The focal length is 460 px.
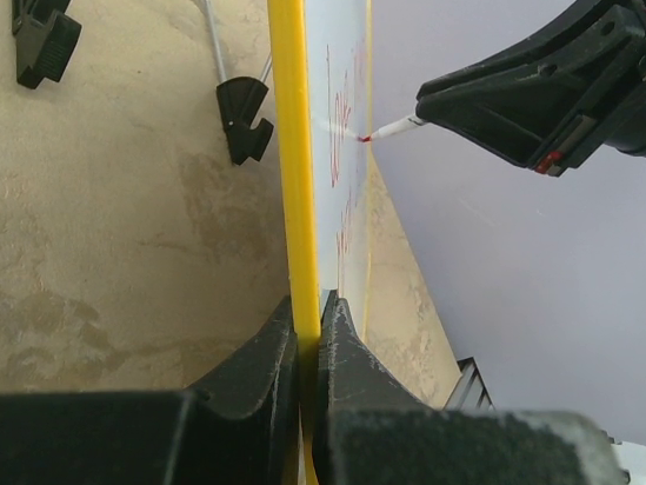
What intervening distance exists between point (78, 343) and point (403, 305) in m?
0.384

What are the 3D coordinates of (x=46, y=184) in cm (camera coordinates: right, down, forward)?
(-13.0, -2.7, 21.8)

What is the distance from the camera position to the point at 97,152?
0.817 feet

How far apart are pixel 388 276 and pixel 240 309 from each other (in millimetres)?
264

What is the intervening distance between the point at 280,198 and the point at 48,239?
204mm

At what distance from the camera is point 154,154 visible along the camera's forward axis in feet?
0.936

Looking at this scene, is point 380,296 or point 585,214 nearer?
point 380,296

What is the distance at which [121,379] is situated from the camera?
0.698 feet

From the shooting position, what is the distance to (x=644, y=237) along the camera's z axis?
21.28 inches

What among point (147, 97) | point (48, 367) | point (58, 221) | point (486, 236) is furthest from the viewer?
point (486, 236)

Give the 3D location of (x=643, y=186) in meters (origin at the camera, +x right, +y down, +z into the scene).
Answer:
(0.388, -0.068, 0.535)

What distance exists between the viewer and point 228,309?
0.949 feet

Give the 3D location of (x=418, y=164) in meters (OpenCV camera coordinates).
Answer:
(0.138, -0.113, 0.656)

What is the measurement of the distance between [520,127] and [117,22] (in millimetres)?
269

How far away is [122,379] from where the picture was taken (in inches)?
8.40

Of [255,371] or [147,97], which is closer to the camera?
[255,371]

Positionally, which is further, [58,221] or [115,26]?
[115,26]

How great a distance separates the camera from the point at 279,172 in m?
0.405

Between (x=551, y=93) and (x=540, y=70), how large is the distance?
16mm

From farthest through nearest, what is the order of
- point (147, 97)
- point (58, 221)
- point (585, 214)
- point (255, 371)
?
point (585, 214)
point (147, 97)
point (58, 221)
point (255, 371)

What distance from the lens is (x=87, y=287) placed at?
8.50 inches

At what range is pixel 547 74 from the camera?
9.74 inches

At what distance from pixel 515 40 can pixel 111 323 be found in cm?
58.4
